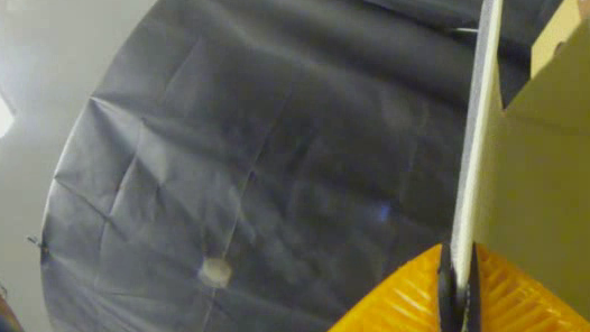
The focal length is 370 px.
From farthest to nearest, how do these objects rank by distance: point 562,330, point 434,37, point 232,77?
point 232,77
point 434,37
point 562,330

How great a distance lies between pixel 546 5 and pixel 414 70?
0.44 m

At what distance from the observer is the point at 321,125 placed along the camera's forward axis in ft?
3.13

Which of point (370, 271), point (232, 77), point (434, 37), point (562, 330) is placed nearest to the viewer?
point (562, 330)

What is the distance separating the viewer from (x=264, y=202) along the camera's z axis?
93.3 cm

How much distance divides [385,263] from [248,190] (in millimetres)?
390

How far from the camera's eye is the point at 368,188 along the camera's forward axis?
874 mm

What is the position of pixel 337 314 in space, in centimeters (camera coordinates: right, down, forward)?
(6.1, 39.9, 81.1)

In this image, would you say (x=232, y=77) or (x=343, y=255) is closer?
(x=343, y=255)

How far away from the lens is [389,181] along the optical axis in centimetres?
86.5

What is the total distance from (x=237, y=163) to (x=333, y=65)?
40.6 cm

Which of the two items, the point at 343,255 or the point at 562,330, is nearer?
the point at 562,330

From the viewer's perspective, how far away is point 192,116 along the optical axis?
42.10 inches

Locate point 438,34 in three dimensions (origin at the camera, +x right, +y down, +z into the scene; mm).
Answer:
(394, -437, 935)

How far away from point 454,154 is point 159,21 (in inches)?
46.01

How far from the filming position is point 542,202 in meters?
0.30

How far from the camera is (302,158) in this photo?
942 mm

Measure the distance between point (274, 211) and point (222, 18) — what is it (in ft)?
2.46

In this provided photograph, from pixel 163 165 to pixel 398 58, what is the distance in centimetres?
77.3

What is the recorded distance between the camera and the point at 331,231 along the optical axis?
86.9cm

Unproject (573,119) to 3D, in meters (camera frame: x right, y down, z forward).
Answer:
(0.284, -0.049, 0.298)

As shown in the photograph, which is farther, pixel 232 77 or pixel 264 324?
pixel 232 77

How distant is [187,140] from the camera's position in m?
1.05
